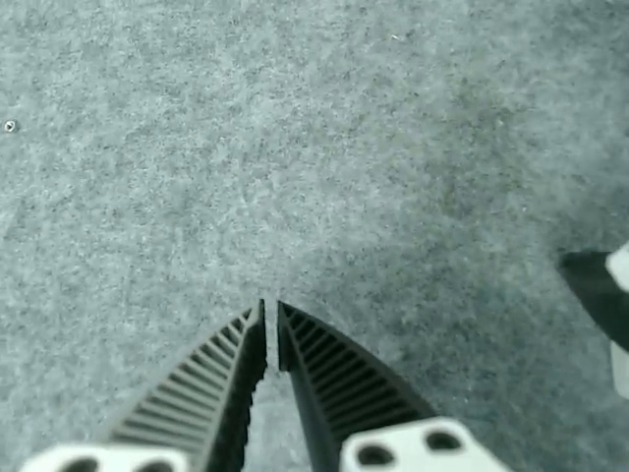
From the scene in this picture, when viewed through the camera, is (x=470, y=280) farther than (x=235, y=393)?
Yes

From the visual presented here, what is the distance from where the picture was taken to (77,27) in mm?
210

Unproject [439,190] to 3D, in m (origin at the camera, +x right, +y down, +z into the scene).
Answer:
(0.049, -0.018, 0.172)

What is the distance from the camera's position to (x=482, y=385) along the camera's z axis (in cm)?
15.4

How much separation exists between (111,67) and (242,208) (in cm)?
9.4

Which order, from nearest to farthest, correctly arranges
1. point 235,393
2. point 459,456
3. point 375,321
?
point 459,456, point 235,393, point 375,321

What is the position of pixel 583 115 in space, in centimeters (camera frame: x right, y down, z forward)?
(10.6, -4.8, 17.4)

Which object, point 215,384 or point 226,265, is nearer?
point 215,384

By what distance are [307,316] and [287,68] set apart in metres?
0.121

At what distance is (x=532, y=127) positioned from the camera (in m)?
0.175

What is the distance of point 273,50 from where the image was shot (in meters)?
0.196

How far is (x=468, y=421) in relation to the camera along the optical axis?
0.151 m

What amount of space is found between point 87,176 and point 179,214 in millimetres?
45

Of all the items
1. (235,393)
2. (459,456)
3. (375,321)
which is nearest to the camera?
(459,456)

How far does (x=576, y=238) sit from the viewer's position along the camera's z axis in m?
0.163

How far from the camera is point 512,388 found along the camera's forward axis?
153 millimetres

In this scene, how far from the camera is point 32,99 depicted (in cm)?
20.2

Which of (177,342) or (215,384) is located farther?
(177,342)

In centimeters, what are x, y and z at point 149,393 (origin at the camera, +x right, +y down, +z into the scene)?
(-3.3, 3.2, 9.1)

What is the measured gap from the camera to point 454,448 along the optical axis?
73 millimetres

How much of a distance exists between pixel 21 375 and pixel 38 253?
48 millimetres

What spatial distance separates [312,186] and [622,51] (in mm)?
138

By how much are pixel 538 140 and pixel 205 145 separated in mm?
134
